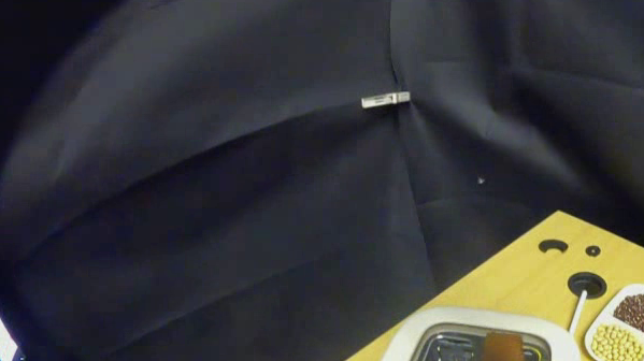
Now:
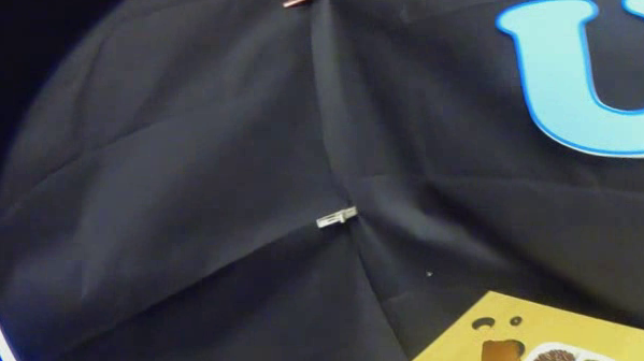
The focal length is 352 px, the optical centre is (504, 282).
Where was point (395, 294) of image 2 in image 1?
[435, 198]
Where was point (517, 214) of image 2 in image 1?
[624, 127]
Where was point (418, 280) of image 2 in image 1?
[466, 186]
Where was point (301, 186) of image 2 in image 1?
[351, 60]
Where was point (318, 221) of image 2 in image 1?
[363, 101]
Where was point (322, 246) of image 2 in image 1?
[359, 130]
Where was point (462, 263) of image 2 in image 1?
[528, 174]
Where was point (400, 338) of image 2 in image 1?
[431, 253]
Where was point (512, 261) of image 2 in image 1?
[590, 182]
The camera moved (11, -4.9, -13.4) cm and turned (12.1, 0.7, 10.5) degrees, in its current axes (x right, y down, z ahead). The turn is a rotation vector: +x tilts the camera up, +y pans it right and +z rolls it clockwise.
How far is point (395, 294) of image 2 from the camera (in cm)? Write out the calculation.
In image 1: (435, 198)
Lens distortion: too large to triangulate
Depth by eye ≈ 94.3 cm
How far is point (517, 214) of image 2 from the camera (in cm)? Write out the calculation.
In image 1: (624, 127)
Lens distortion: too large to triangulate
Depth by eye ≈ 65.9 cm
